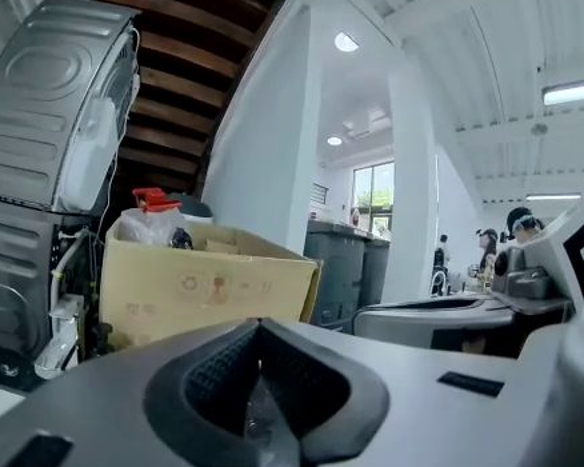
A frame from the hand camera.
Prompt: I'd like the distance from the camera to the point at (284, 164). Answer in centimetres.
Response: 87.1 cm

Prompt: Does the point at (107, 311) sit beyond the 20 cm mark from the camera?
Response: yes

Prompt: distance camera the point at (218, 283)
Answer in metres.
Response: 0.397 m

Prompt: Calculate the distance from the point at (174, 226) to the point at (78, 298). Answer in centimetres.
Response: 34.6 cm

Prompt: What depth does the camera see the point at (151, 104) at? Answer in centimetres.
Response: 123.4 cm

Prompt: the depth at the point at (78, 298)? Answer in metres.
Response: 0.233 m

